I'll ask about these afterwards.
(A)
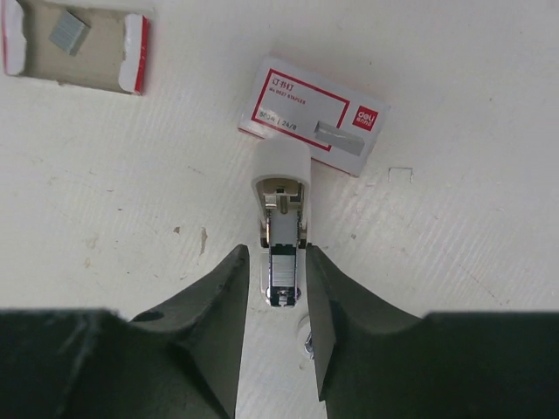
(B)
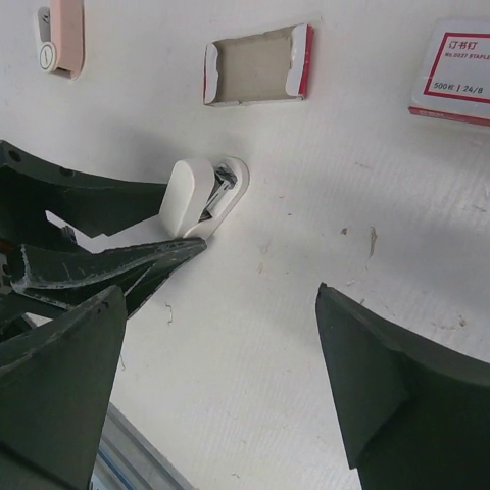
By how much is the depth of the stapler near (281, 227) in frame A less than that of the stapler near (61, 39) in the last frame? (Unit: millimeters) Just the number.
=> 162
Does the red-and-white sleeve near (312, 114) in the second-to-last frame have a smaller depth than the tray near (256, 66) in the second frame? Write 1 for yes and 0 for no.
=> 1
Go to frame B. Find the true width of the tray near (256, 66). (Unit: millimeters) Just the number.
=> 41
